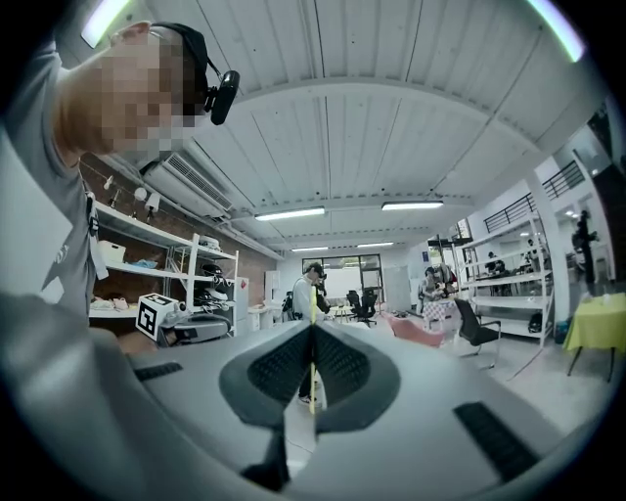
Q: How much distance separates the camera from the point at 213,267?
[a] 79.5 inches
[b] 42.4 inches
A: a
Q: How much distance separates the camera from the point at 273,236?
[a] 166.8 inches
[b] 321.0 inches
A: a
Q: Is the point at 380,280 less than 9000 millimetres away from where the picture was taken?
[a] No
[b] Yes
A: b
